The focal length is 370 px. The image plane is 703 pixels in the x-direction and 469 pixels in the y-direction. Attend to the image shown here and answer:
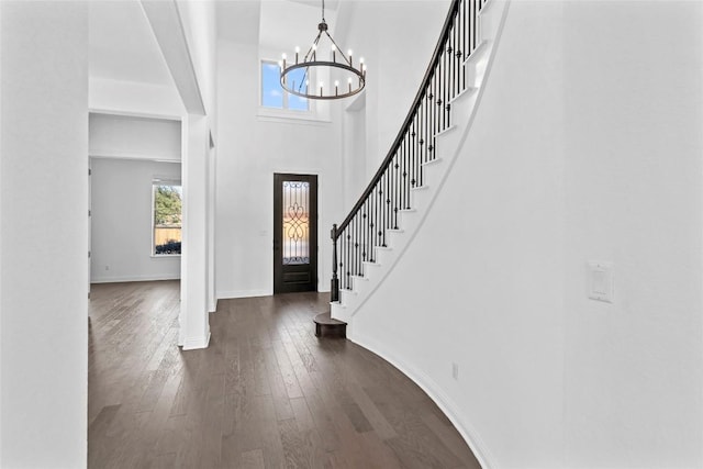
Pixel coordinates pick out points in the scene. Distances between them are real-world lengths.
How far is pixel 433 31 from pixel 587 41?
12.4 feet

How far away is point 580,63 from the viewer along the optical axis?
1328 mm

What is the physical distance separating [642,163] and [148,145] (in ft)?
22.2

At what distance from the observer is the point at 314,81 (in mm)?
7781

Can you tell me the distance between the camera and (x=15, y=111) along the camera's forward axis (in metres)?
0.57

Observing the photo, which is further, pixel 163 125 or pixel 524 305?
pixel 163 125

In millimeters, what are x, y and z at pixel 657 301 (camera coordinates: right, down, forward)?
(898, 197, 1072)

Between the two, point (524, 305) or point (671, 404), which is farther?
point (524, 305)

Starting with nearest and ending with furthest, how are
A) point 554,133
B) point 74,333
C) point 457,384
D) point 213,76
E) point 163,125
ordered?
point 74,333 < point 554,133 < point 457,384 < point 213,76 < point 163,125

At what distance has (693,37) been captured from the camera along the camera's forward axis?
1.00m

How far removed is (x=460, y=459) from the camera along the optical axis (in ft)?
6.61

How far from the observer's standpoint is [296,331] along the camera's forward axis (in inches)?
178

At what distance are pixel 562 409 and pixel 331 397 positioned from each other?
1.73 m

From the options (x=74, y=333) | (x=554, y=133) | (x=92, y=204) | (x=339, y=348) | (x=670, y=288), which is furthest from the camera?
(x=92, y=204)

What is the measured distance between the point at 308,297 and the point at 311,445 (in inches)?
185

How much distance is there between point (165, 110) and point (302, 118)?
3.47 metres

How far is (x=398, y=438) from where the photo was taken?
2.20 m

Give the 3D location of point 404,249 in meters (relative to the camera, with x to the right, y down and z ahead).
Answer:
(0.47, 0.13, 3.20)

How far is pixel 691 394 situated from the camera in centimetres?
100

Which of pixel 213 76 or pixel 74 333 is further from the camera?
pixel 213 76

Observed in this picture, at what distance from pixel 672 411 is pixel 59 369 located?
61.0 inches

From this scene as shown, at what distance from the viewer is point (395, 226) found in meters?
3.47

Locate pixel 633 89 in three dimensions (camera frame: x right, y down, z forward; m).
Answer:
(0.87, -0.45, 1.13)
